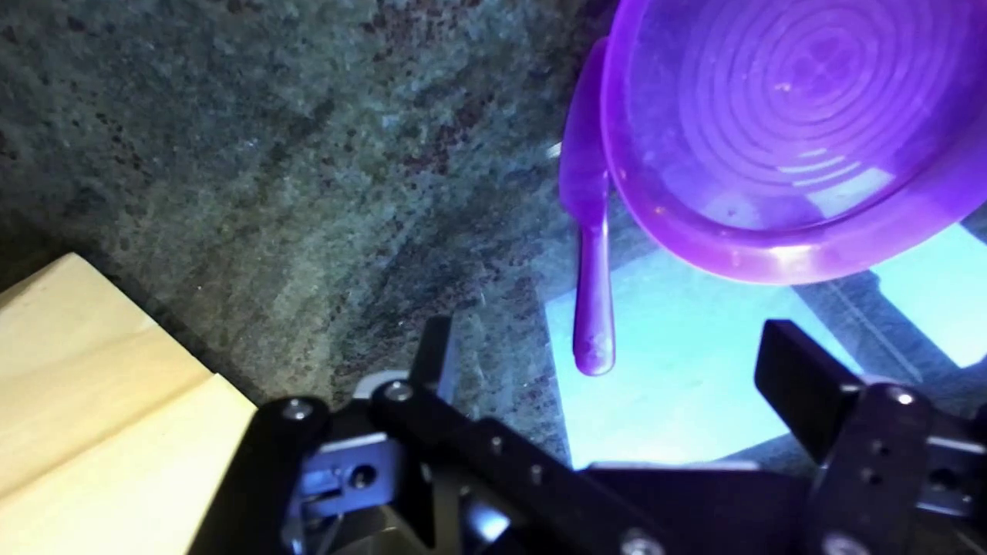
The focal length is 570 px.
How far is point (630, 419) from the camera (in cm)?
34.0
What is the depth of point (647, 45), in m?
0.222
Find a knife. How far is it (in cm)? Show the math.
Position in the image: (593, 224)
Endpoints: (564, 207), (606, 206)
Size in the image = √((606 - 564)² + (207 - 206)²) = 42 px
Physical size ≈ 1.9 cm
Distance = focal length · physical size / size in the image = 570 · 1.9 / 42 = 25.8 cm
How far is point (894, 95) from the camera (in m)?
0.236
